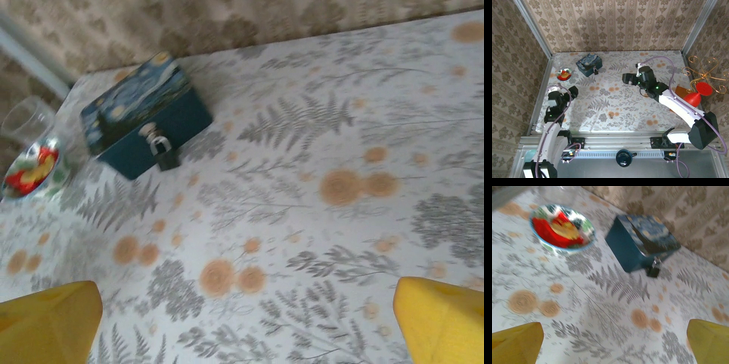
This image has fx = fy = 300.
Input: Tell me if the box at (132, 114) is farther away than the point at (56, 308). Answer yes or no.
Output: Yes.
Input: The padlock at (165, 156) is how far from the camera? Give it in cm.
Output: 42.7 centimetres.
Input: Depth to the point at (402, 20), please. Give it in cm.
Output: 43.0 centimetres.
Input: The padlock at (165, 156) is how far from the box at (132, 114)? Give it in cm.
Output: 7.4 centimetres.
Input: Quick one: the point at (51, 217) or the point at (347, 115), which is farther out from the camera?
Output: The point at (51, 217).
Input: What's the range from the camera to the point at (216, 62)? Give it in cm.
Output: 53.5 centimetres.
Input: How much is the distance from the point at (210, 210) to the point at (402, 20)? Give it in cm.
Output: 39.2 centimetres.
